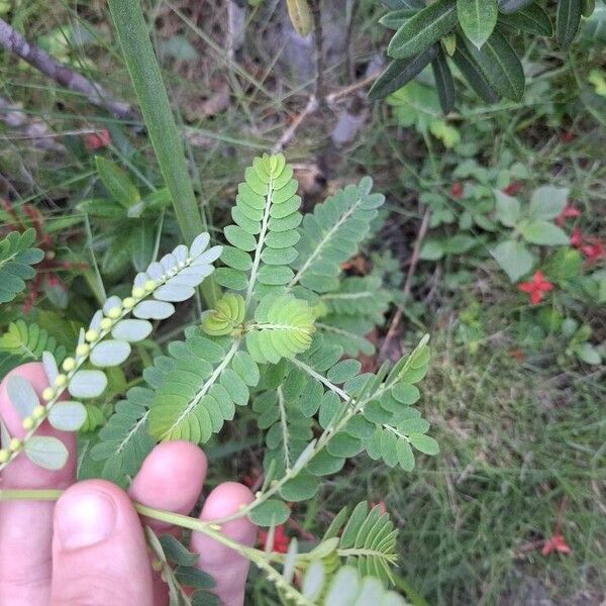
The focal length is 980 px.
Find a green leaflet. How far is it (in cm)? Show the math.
Location: (262, 230)
Edge pixels: (247, 305), (280, 154)
Size in pixels = sqrt((280 - 247)**2 + (305 - 154)**2) = 155 px
Real size ~ 4.5 cm
Distance from the camera = focal length * real size / size in pixels = 980 * 4.5 / 155 = 28.5 cm
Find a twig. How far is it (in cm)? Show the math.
Location: (408, 282)
Edge pixels: (380, 361), (428, 207)
Size in pixels = sqrt((428 - 380)**2 + (361 - 207)**2) = 161 px
Real size ~ 7.0 cm
Distance from the camera = focal length * real size / size in pixels = 980 * 7.0 / 161 = 42.6 cm
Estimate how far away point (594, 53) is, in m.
0.404
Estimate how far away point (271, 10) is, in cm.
43.1
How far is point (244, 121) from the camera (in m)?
0.427
